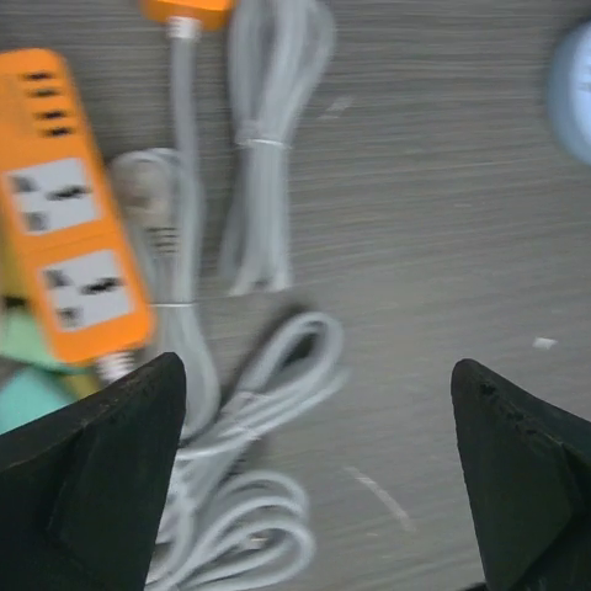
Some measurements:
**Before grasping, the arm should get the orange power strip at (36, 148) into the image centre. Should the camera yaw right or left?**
left

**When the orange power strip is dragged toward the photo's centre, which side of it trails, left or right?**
left

